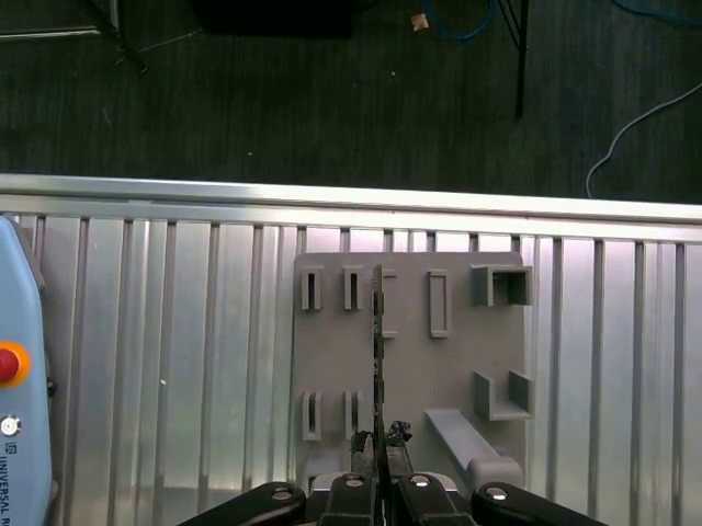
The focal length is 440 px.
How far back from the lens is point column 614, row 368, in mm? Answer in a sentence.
Point column 614, row 368 lies at roughly 401 mm from the camera.
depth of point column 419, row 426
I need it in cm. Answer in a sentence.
The range from the camera to point column 419, row 426 is 38.9 cm.
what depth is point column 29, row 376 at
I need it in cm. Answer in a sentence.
Looking through the camera, point column 29, row 376 is about 34.7 cm away.
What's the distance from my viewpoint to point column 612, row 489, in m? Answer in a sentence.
Point column 612, row 489 lies at roughly 0.397 m from the camera.
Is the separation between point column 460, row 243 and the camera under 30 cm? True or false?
false
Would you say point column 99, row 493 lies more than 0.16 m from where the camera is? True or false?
true
